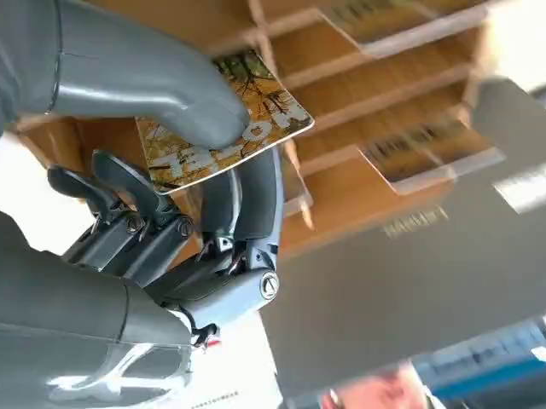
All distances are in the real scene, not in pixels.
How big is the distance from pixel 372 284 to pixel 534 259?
13.7 centimetres

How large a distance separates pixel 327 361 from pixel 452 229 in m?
0.17

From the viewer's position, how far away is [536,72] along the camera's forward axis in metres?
0.50

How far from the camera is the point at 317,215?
0.26 m

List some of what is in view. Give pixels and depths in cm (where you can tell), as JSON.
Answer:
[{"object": "card", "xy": [269, 110]}, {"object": "wooden organiser", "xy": [392, 95], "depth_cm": 19.1}]

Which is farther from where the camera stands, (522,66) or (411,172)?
(522,66)

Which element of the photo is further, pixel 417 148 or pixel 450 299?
pixel 450 299

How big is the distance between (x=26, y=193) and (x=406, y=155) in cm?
31.9

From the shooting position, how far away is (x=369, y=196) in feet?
0.83

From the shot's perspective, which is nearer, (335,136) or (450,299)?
(335,136)

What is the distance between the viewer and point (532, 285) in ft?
1.07

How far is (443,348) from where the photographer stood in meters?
0.32

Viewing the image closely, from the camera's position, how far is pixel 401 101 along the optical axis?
215mm

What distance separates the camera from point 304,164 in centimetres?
21.2

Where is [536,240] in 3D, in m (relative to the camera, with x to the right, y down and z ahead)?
(0.232, 0.032, 0.344)

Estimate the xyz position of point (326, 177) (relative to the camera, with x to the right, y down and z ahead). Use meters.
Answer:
(0.037, -0.019, 0.264)

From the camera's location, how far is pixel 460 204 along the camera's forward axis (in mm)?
378
